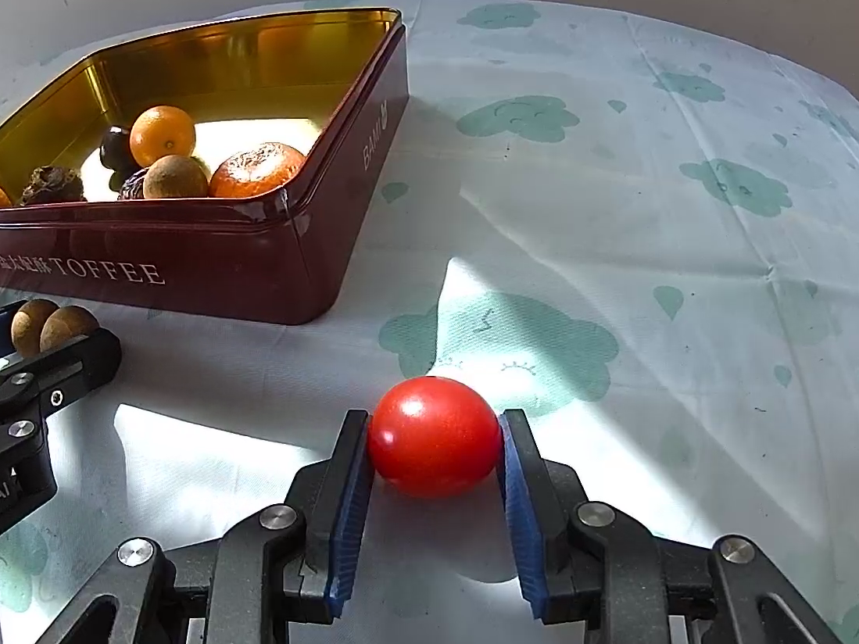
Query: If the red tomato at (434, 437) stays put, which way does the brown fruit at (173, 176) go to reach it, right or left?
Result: Right.
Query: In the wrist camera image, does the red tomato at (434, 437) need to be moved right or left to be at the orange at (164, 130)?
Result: Left.
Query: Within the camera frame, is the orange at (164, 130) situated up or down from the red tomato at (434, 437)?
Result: Up.
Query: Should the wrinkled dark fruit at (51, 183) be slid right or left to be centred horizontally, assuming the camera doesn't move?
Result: Right.
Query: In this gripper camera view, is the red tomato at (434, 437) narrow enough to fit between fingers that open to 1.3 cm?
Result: No.
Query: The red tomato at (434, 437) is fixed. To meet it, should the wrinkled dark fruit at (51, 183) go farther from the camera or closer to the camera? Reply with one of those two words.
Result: Closer.
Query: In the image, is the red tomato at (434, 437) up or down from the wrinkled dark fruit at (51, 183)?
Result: Down.
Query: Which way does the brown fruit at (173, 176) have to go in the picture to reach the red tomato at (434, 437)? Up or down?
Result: Down.
